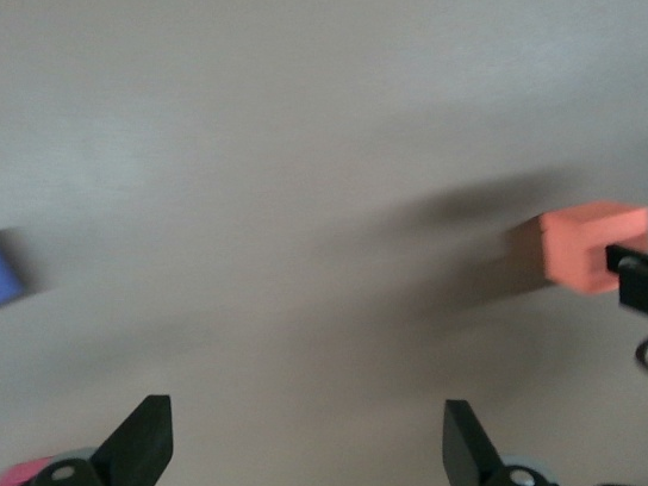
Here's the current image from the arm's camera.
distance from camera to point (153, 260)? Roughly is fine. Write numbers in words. Forty-one centimetres
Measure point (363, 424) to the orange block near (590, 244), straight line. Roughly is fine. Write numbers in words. Twenty-seven centimetres
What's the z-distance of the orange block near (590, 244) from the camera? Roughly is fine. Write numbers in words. Thirty-six centimetres
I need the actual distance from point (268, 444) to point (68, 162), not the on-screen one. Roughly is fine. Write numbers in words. Thirty-two centimetres
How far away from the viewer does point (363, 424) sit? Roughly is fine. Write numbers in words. Forty-six centimetres
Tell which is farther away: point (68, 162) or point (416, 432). Point (416, 432)
